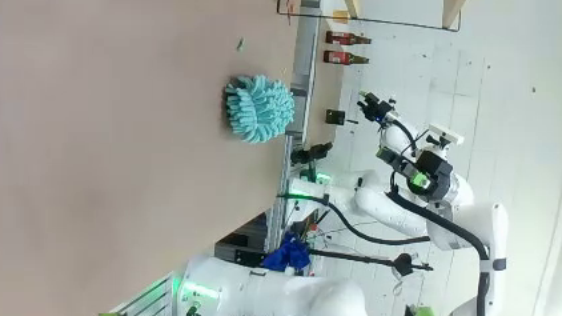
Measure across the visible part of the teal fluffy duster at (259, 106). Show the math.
Physical span ≈ 10.8 cm
Edges: (258, 75), (262, 141)
Span in pixels = √((262 - 258)² + (141 - 75)²) = 66 px
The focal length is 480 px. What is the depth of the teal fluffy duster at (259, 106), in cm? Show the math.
Distance = focal length · physical span / span in pixels = 480 · 10.8 / 66 = 78.5 cm
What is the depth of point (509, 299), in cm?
283.0
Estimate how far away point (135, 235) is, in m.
0.512
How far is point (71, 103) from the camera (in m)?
0.371
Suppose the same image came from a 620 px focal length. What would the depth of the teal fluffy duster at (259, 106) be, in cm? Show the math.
Distance = focal length · physical span / span in pixels = 620 · 10.8 / 66 = 101.5 cm
